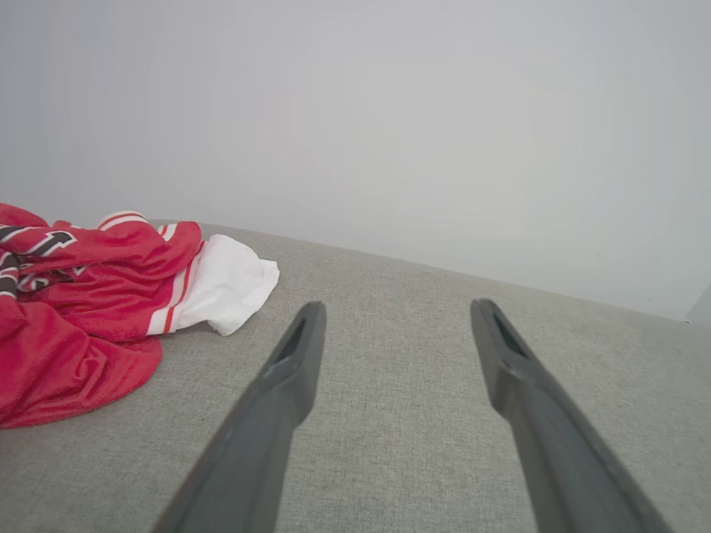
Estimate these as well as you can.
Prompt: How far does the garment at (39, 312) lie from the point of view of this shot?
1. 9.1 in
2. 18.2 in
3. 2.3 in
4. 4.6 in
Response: 1. 9.1 in

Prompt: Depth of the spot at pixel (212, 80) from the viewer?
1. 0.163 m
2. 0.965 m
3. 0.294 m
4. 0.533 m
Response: 4. 0.533 m

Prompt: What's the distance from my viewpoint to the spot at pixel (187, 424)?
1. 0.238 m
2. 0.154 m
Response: 1. 0.238 m

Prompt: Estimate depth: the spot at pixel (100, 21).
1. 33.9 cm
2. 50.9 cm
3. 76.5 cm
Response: 2. 50.9 cm

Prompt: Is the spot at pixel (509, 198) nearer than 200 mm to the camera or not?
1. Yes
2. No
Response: 2. No

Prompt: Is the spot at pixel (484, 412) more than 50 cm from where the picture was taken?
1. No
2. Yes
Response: 1. No

